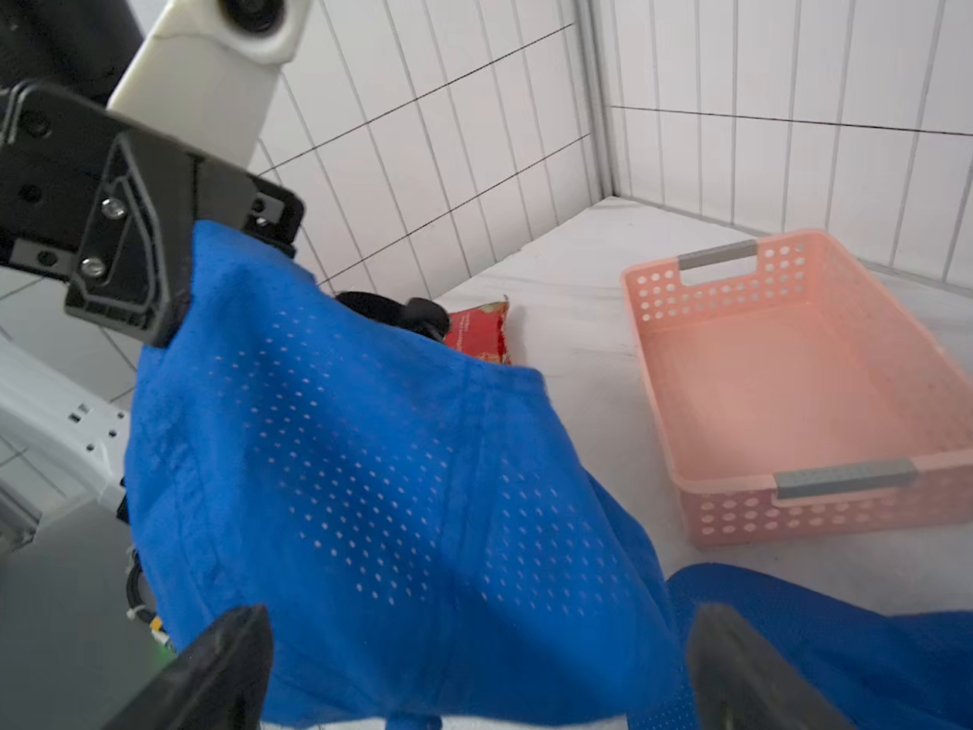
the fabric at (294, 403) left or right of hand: Left.
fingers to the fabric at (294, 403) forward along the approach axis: 5.3 cm.
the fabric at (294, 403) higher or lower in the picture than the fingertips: Higher.
